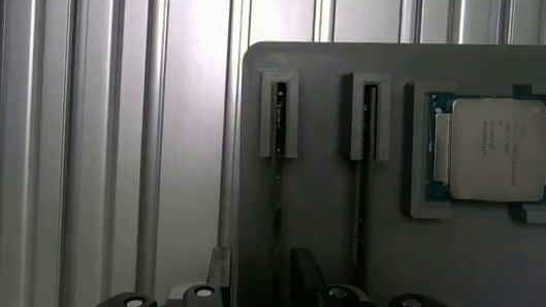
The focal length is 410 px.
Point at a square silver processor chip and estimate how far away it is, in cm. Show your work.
Location: (488, 149)
Edge pixels: (497, 202), (500, 98)
Size in pixels = sqrt((500 - 497)**2 + (202 - 98)**2) = 104 px
Real size ~ 4.3 cm
Distance from the camera = focal length * real size / size in pixels = 410 * 4.3 / 104 = 17.0 cm
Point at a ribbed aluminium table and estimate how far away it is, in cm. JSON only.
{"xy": [107, 113], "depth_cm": 19.4}
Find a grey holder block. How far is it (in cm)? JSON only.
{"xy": [352, 128], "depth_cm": 16.4}
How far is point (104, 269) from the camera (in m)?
0.20
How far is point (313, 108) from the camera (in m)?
0.18
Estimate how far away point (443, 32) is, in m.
0.18
